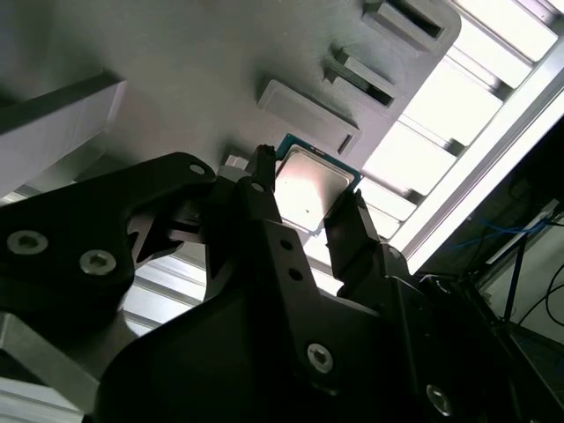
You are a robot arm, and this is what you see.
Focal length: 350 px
Find the depth of pixel (372,73).
Options: 28.9 centimetres | 18.1 centimetres
18.1 centimetres
camera to pixel (24,103) longer than camera to pixel (271,42)?
Options: No | Yes
No
Which one is farther, camera-wise: pixel (421,153) or pixel (548,367)?
Options: pixel (548,367) | pixel (421,153)
pixel (548,367)
